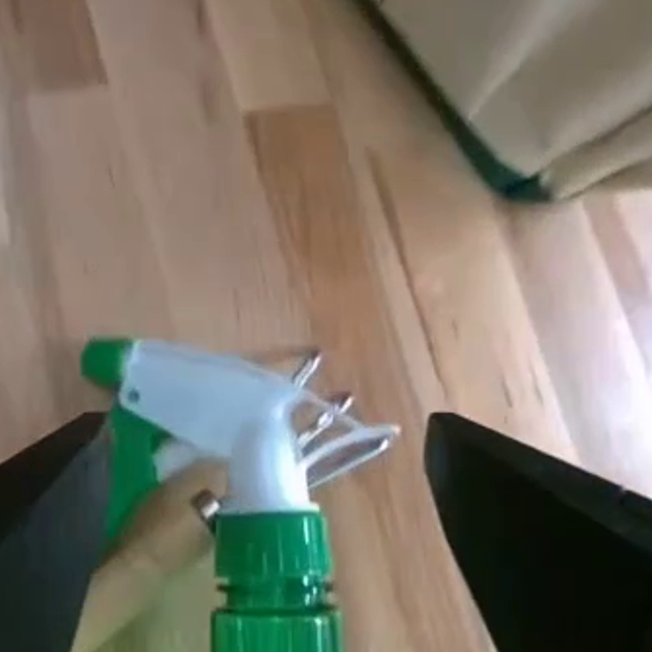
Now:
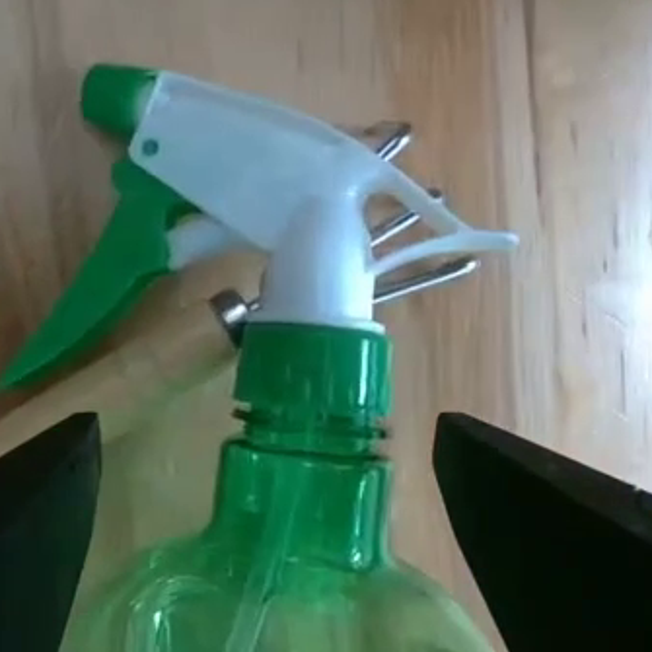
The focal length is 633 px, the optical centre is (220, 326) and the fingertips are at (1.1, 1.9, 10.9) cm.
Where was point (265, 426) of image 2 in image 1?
[243, 595]
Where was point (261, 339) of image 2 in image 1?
[229, 527]
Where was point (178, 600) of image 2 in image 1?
out of view
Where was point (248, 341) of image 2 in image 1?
[220, 530]
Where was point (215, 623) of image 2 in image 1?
out of view
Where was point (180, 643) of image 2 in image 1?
out of view
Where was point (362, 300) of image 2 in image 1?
[299, 488]
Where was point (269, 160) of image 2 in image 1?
[218, 395]
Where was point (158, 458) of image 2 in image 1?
[167, 629]
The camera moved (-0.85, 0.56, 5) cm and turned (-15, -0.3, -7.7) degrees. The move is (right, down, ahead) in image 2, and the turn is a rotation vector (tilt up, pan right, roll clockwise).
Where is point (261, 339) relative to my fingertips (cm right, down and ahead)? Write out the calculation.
Same point in image 1: (229, 527)
Lens distortion: small
Corrected for the turn = (229, 527) rotated by (15, 0.3, 7.7) degrees = (217, 355)
Disparity in x = 217 - 261 = -44 px
Pixels from centre = 217 - 220 = -3 px
Depth = (focal length * move right - pixels from centre * move ahead) / disparity = (633 * (-0.85) - (-3) * 5) / (-44) = (-538.05 - (-15)) / (-44) = -523.05 / (-44) = 11.9 cm
Right of the camera = (x - centre x) * depth / focal length = (261 - 220) * 11.9 / 633 = 0.8 cm
Down from the camera = (y - centre y) * depth / focal length = (339 - 326) * 11.9 / 633 = 0.2 cm
Offset = (right, down, depth) - fingertips = (0.8, 0.2, 11.9) - (1.1, 1.9, 10.9) = (-0.3, -1.7, 1.0) cm
Would closing now pinch that exact spot? maybe
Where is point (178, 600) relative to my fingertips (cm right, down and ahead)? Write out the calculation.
Same point in image 1: out of view, so can't triangulate
Depth: about 11.7 cm
Right of the camera = (x - centre x) * depth / focal length = (178 - 220) * 11.7 / 633 = -0.8 cm
Down from the camera = (y - centre y) * depth / focal length = (600 - 326) * 11.7 / 633 = 5.1 cm
Offset = (right, down, depth) - fingertips = (-0.8, 5.1, 11.7) - (1.1, 1.9, 10.9) = (-1.9, 3.2, 0.8) cm
Would closing now pinch that exact spot? no
